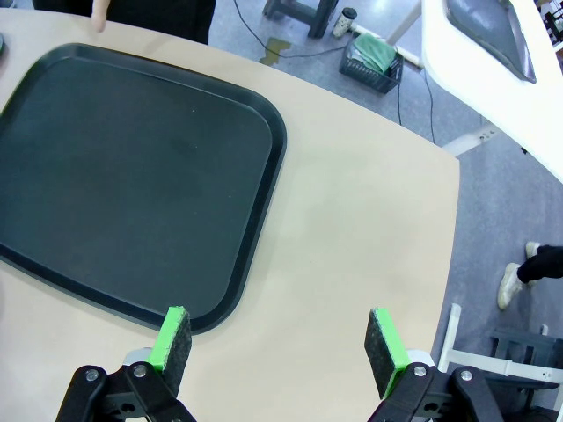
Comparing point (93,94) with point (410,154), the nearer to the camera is point (93,94).
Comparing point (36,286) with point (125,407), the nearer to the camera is point (125,407).
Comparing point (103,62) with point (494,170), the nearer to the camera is point (103,62).
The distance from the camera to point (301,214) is 0.34 meters.
